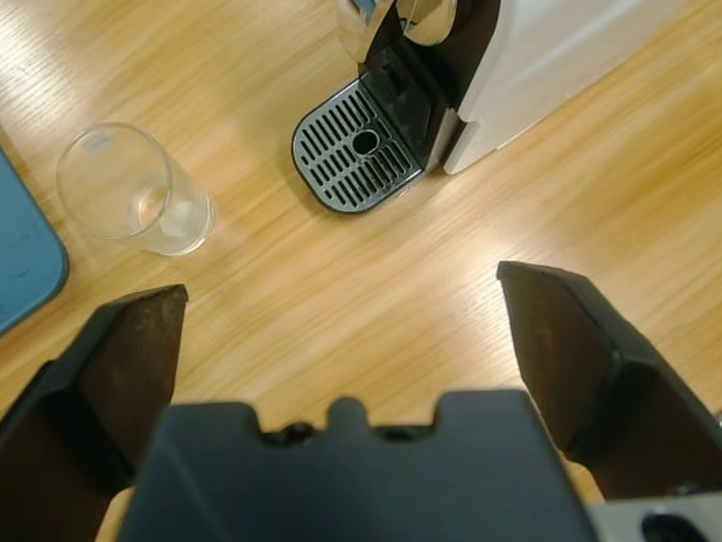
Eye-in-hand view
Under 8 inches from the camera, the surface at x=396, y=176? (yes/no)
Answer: No.
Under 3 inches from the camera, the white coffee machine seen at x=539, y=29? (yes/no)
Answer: No.
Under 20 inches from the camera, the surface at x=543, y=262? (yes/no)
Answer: Yes.
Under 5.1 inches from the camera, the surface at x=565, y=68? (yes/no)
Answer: No.
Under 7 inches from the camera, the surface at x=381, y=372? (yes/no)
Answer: No.
